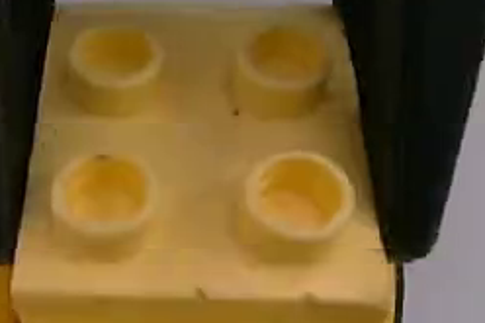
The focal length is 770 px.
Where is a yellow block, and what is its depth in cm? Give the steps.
Pixel: (198, 220)
Edge pixels: (32, 162), (369, 191)
Span in pixels = √((369 - 32)² + (191 - 162)²) = 338 px
True span ≈ 3.3 cm
Distance from the camera = focal length · true span / span in pixels = 770 · 3.3 / 338 = 7.5 cm
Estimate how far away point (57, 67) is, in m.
0.082
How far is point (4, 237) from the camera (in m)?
0.072
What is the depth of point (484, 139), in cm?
14.5
